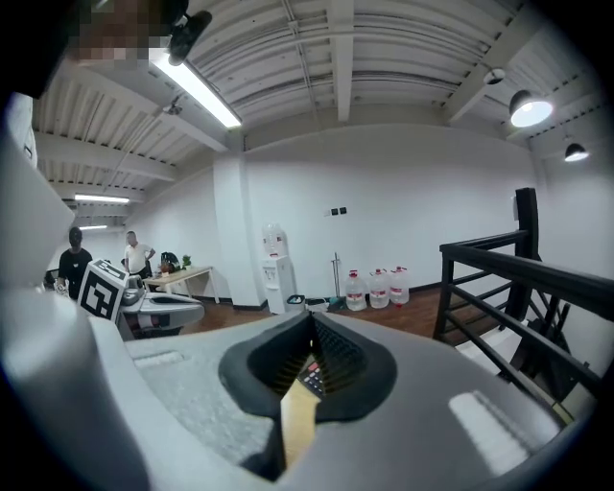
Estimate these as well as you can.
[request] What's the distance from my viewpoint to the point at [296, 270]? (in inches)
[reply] 81.9 in
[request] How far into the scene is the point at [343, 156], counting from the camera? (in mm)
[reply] 1843 mm
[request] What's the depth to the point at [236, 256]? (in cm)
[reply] 198.2 cm
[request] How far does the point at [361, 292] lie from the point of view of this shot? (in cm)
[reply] 178.6 cm
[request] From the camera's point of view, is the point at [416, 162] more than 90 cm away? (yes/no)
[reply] yes
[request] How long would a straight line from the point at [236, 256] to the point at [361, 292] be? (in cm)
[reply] 182.9 cm
